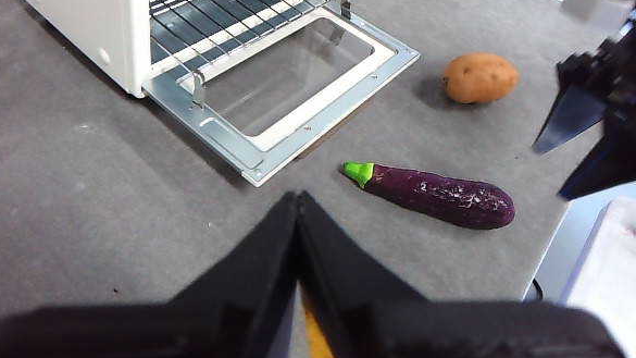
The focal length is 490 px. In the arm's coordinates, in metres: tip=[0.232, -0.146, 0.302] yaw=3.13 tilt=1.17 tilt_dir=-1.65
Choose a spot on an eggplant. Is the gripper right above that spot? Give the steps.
Eggplant: at (429, 195)
Spot straight below the gripper: below the image
Error right in the image ≈ 0.168 m
Error up in the image ≈ 0.219 m
Image right, in the arm's axes = (cos(yaw), sin(yaw)) = (cos(3.13), sin(3.13)) = (-1.000, 0.012)
Image up, in the arm's axes = (-sin(yaw), cos(yaw)) = (-0.012, -1.000)
Move = error right × image right + error up × image up = 0.168 × (-1.000, 0.012) + 0.219 × (-0.012, -1.000) = (-0.171, -0.217) m
Target = tip + move = (0.232, -0.146) + (-0.171, -0.217) = (0.061, -0.363) m
Length of the move = √((-0.171)² + (-0.217)²) = 0.276 m
Lined up (within 0.02 m)? 0.276 ≥ 0.02, so no
